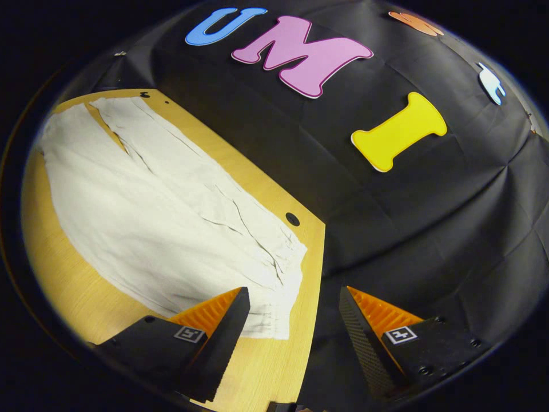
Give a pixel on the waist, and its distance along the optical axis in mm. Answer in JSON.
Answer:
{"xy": [278, 286], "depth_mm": 301}

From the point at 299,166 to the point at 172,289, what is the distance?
50.8cm

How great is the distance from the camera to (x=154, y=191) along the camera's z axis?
0.264 meters

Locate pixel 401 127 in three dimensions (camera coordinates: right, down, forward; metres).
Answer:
(0.339, -0.248, 0.367)

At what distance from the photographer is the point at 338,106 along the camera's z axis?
0.404m

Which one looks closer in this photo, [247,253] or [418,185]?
[247,253]

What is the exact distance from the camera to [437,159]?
365 millimetres

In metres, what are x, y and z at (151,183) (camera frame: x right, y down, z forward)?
(-0.219, -0.045, 0.268)

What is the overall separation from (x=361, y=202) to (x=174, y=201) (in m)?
0.537

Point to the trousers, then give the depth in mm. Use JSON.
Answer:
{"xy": [152, 217], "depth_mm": 232}

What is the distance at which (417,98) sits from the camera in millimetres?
293

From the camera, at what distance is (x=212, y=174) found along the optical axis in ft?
1.418

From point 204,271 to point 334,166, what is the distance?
46.9cm

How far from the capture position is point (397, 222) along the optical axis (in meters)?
0.542

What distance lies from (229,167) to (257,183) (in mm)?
102

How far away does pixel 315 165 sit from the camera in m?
0.540

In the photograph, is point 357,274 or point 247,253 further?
point 357,274

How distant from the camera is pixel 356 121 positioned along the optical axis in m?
0.412
